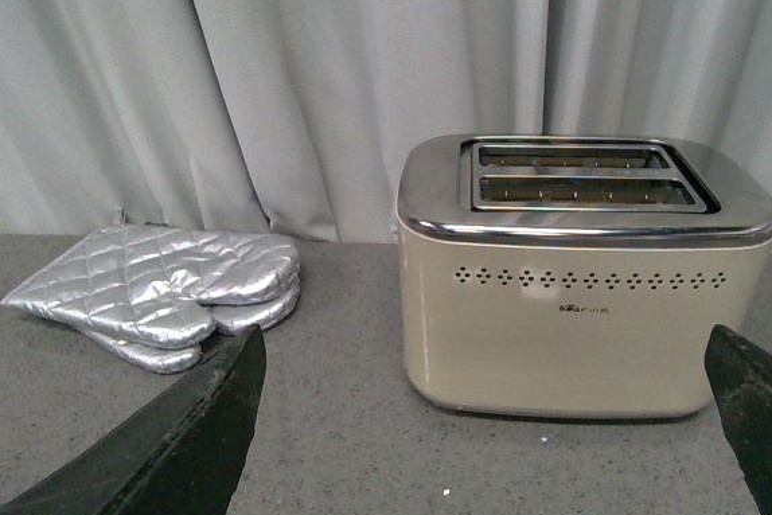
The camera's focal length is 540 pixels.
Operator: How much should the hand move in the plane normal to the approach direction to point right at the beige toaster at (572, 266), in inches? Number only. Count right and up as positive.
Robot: [3.1, -4.7]
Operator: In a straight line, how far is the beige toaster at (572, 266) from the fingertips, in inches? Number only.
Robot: 9.5
